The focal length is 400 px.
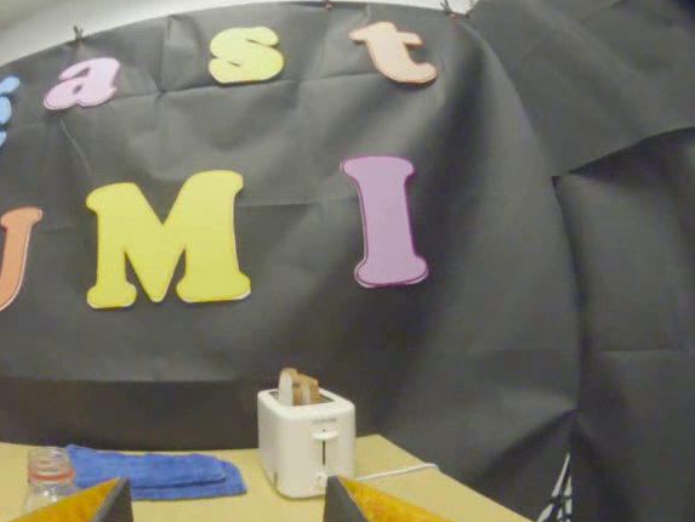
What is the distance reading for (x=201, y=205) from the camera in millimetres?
807

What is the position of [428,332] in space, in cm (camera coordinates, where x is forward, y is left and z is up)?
(80.3, -17.7, -16.2)

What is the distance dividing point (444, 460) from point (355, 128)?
0.888 m

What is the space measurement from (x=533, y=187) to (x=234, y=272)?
0.757m

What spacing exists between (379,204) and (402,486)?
0.620m

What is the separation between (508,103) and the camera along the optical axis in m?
0.963

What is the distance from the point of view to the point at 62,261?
28.82 inches

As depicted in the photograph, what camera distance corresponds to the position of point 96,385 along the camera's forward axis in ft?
2.171

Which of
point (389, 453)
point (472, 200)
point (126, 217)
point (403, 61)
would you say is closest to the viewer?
point (389, 453)

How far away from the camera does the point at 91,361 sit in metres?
0.676

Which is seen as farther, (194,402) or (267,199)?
(267,199)

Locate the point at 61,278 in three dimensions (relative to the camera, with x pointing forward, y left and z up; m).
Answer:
(0.719, 0.648, -0.028)

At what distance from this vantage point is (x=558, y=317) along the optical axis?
796 millimetres

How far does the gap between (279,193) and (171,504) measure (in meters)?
0.724

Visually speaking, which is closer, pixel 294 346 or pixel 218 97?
pixel 294 346

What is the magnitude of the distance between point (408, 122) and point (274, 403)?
795mm

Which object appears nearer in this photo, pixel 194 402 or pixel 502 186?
pixel 194 402

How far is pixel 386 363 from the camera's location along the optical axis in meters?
0.792

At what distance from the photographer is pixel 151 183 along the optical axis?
810 mm

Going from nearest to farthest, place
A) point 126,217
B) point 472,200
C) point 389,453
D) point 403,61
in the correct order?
1. point 389,453
2. point 126,217
3. point 472,200
4. point 403,61

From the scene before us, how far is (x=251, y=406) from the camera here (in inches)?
28.81

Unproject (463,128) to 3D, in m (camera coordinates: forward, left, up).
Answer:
(0.937, -0.322, 0.390)

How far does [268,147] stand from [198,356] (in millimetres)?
566
